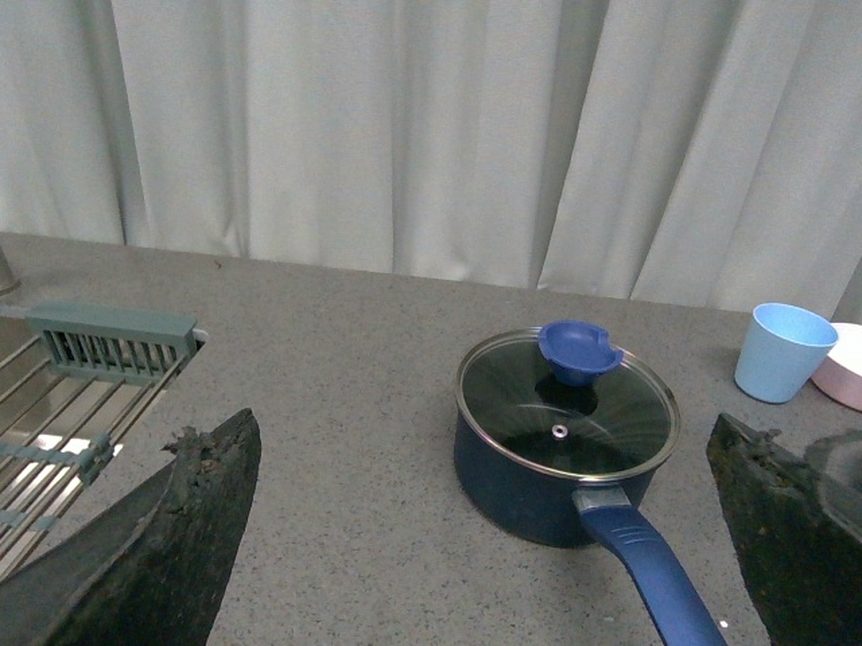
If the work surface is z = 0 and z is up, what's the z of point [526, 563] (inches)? 0.0 inches.
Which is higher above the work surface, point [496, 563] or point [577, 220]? Point [577, 220].
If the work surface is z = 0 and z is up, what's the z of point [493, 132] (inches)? 8.0 inches.
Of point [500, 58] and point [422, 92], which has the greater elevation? Point [500, 58].
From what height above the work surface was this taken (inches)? 13.4 inches.
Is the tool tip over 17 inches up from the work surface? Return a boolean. False.
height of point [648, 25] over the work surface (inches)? 12.6 inches.
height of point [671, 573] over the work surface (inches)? 3.7 inches.
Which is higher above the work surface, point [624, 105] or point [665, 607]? Point [624, 105].
